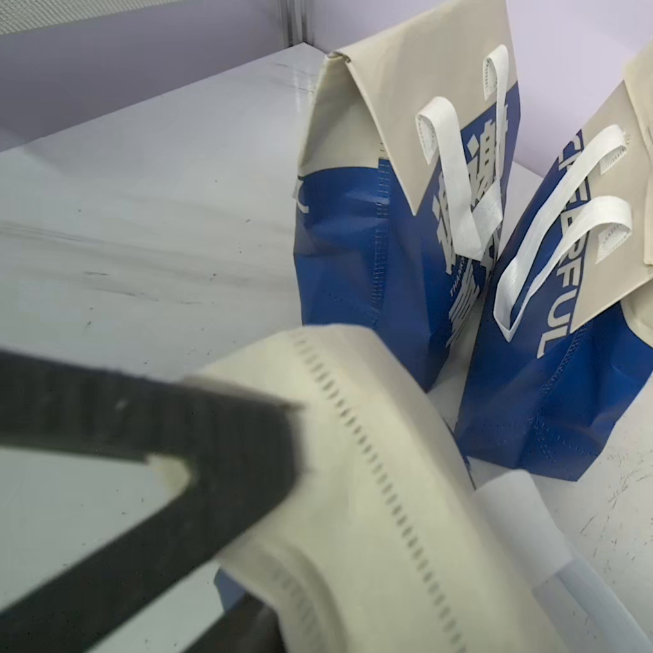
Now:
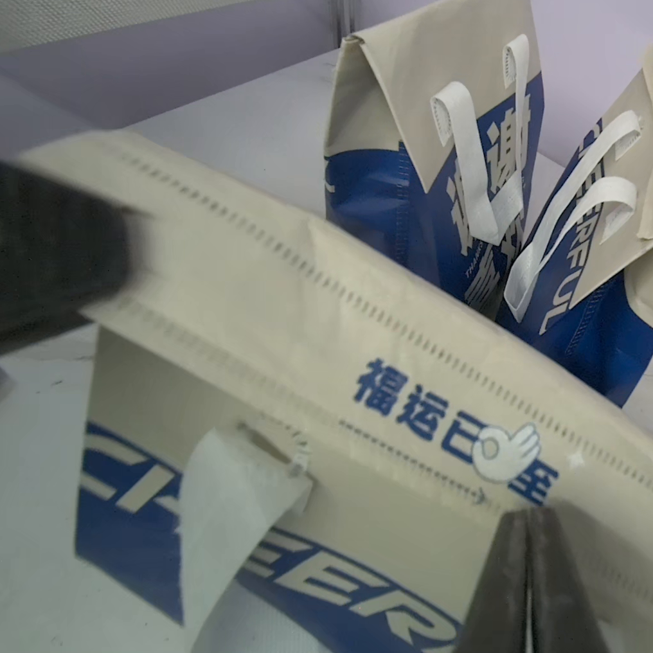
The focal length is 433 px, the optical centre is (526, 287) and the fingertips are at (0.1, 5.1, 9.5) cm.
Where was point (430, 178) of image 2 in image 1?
[417, 199]
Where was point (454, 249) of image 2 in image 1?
[439, 268]
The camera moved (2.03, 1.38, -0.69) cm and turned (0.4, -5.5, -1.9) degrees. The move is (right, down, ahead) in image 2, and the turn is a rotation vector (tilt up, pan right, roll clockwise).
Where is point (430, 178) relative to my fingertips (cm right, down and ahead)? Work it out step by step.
In image 1: (417, 199)
Lens distortion: small
With the camera's turn undone = (417, 199) rotated by (-0.4, 5.5, 1.9) degrees = (463, 201)
Shift in x = 463 - 430 = 33 px
Pixels from centre = 463 - 526 = -63 px
Depth = (focal length · move right - pixels from centre · move ahead) / shift = (433 · 2.03 - (-63) · (-0.69)) / 33 = (878.99 - 43.47) / 33 = 835.52 / 33 = 25.3 cm
Right of the camera ≈ -5.6 cm
Down from the camera ≈ -5.9 cm
Offset = (right, down, depth) - fingertips = (-5.6, -5.9, 25.3) - (0.1, 5.1, 9.5) = (-5.7, -11.0, 15.8) cm
Would closing now pinch that exact spot? no
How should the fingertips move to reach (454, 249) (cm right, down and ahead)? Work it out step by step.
In image 1: (439, 268)
Lens distortion: small
With the camera's turn undone = (439, 268) rotated by (-0.4, 5.5, 1.9) degrees = (482, 269)
Shift in x = 482 - 454 = 28 px
Pixels from centre = 482 - 526 = -44 px
Depth = (focal length · move right - pixels from centre · move ahead) / shift = (433 · 2.03 - (-44) · (-0.69)) / 28 = (878.99 - 30.36) / 28 = 848.63 / 28 = 30.3 cm
Right of the camera ≈ -5.0 cm
Down from the camera ≈ -2.5 cm
Offset = (right, down, depth) - fingertips = (-5.0, -2.5, 30.3) - (0.1, 5.1, 9.5) = (-5.1, -7.6, 20.8) cm
Would closing now pinch that exact spot? no
